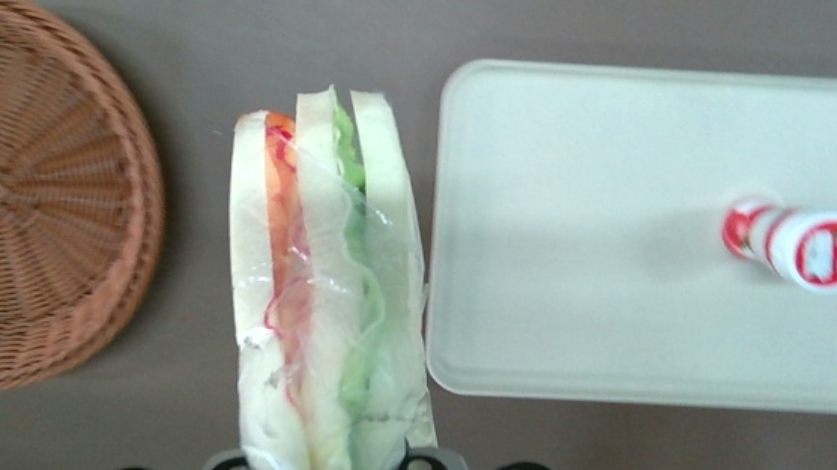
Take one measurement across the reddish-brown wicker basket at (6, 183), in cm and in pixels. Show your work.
Actual size ≈ 26.9 cm
Opposite edges: (30, 2), (30, 382)
Apparent size = 382 - 2 = 380 px
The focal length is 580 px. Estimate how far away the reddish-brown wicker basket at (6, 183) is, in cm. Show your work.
Distance from the camera = focal length * actual size / apparent size = 580 * 26.9 / 380 = 41.1 cm
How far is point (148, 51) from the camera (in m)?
0.44
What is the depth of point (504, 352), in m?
0.47
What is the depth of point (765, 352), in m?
0.47
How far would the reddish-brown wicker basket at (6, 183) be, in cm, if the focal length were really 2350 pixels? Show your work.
Distance from the camera = focal length * actual size / apparent size = 2350 * 26.9 / 380 = 166.4 cm
